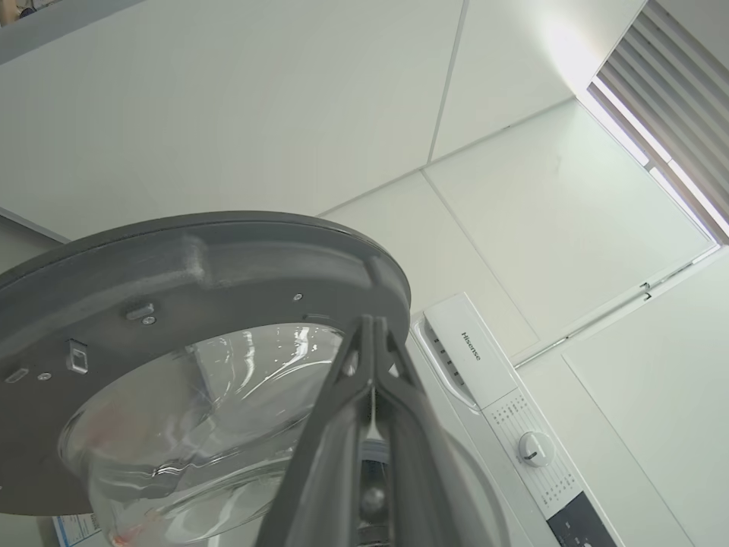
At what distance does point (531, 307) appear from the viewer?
3.387 feet

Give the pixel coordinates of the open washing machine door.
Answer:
[121,261]

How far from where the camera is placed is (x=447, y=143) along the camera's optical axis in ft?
3.683

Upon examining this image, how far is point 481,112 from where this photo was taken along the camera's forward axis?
1.043 metres

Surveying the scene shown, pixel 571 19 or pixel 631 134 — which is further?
pixel 631 134

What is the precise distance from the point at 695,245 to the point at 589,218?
0.298 metres

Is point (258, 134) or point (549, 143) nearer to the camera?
point (258, 134)

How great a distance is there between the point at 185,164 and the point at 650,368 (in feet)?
4.104

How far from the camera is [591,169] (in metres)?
1.114

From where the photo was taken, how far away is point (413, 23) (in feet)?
2.301

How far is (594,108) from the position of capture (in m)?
1.153

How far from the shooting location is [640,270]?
3.347 feet

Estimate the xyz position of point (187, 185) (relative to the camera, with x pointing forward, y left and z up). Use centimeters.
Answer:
(88.4, 40.9, 20.1)

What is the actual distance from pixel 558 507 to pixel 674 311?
80.0cm

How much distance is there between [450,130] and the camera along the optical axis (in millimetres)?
1063

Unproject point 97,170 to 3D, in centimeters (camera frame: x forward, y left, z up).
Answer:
(75.4, 53.1, 20.4)

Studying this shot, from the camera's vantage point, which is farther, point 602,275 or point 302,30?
point 602,275

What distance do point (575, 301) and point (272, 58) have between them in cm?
94.9
